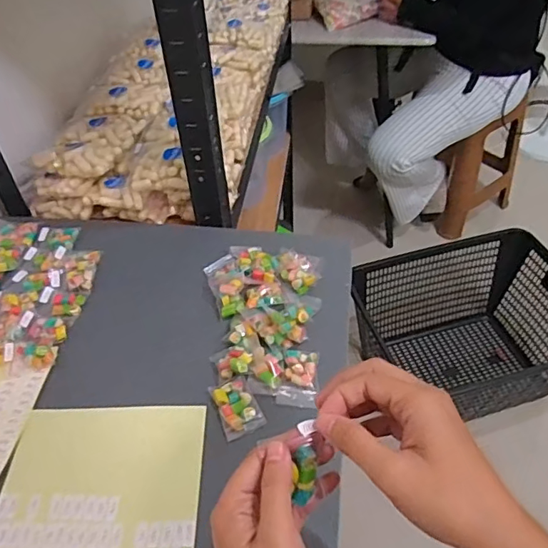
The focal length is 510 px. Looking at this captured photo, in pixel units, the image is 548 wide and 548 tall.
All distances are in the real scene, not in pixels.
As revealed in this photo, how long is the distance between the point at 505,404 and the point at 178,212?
3.988 feet

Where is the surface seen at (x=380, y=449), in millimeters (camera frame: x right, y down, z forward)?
(55, 91, 265)

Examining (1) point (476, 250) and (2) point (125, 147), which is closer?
(2) point (125, 147)

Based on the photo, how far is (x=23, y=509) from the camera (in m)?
0.411

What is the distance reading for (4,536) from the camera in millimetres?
400

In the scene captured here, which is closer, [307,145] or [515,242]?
[515,242]

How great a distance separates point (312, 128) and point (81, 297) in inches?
69.59

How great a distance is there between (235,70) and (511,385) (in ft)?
3.882

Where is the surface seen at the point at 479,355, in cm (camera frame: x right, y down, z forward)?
(64.1, 25.5, 159.9)

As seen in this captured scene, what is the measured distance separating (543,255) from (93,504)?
4.533 feet

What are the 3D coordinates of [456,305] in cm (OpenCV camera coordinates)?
(59.4, 10.4, 167.0)

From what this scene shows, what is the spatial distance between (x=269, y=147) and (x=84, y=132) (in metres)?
0.683

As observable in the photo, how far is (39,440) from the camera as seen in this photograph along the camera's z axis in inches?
17.69

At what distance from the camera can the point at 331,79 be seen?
6.620ft

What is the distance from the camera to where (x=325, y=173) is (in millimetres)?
2256

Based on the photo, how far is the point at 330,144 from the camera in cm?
217.2

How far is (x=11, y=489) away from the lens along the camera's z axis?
42.2cm

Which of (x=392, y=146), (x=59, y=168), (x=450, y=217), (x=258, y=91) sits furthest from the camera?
(x=450, y=217)

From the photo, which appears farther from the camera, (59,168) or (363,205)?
(363,205)

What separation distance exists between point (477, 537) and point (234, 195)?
565 millimetres

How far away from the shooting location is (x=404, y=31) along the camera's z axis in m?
1.386

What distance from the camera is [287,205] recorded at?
5.989ft

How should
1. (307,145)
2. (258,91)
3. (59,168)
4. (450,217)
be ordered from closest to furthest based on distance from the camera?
1. (59,168)
2. (258,91)
3. (450,217)
4. (307,145)
